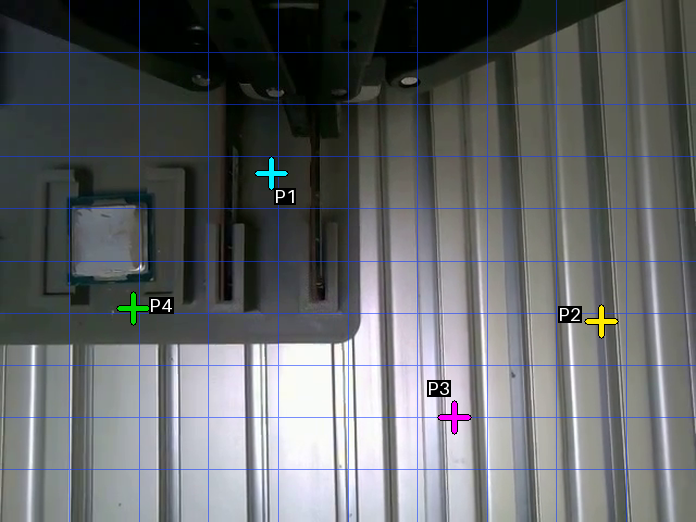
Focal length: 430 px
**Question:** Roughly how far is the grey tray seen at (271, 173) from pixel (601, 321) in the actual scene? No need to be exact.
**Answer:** about 16 centimeters

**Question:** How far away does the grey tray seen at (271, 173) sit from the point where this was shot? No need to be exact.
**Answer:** about 19 centimeters

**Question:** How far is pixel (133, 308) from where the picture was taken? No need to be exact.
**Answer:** about 19 centimeters

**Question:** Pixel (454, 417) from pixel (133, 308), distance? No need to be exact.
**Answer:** about 15 centimeters

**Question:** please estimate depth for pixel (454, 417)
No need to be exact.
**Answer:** about 19 centimeters

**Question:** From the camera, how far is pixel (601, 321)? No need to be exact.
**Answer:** about 19 centimeters

